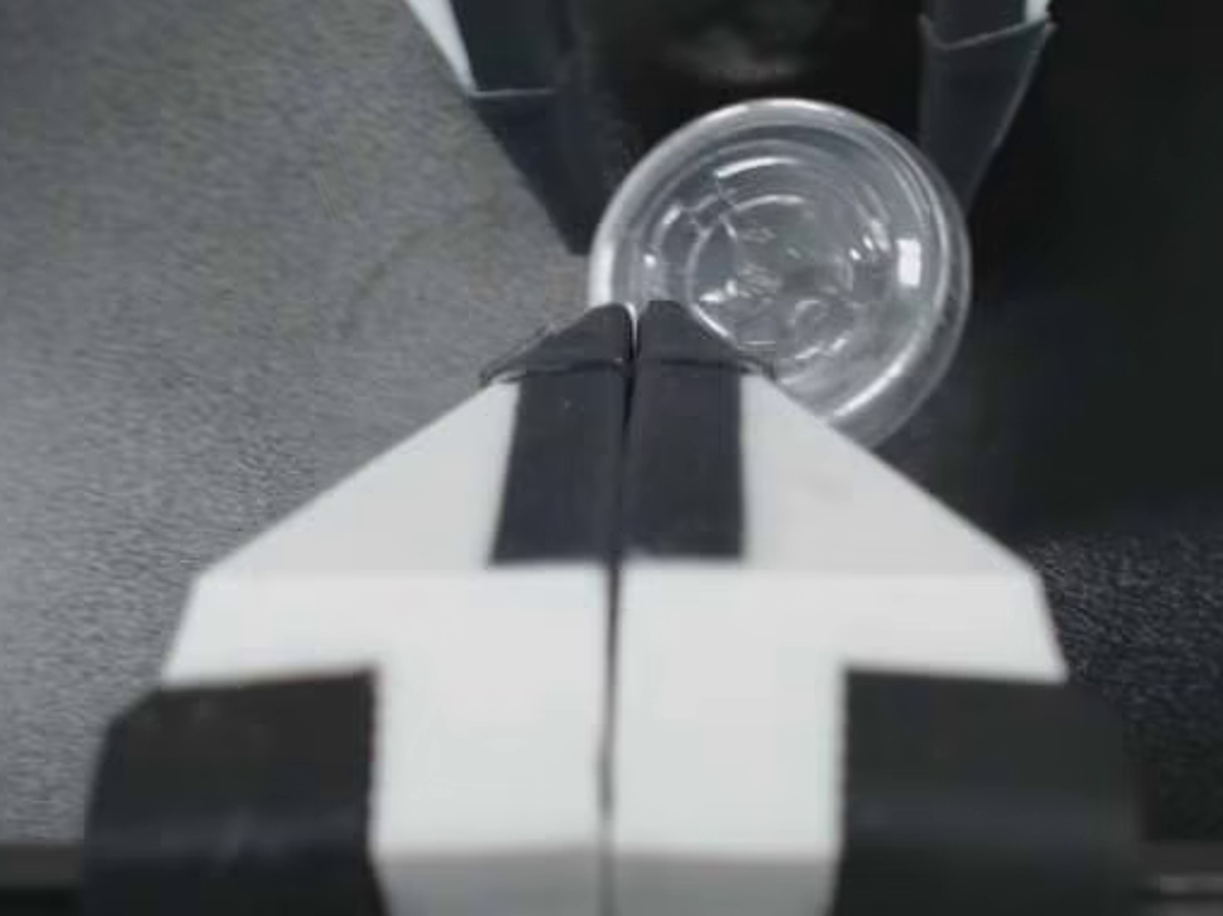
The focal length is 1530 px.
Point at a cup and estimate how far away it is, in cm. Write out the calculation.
Position in the image: (782, 256)
Edges: (640, 163), (962, 331)
Size in pixels = sqrt((962 - 640)^2 + (331 - 163)^2) = 363 px
True size: about 4.4 cm
Distance = focal length * true size / size in pixels = 1530 * 4.4 / 363 = 18.5 cm
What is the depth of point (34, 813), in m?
0.229
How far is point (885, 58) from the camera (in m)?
0.222
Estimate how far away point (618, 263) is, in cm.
18.0
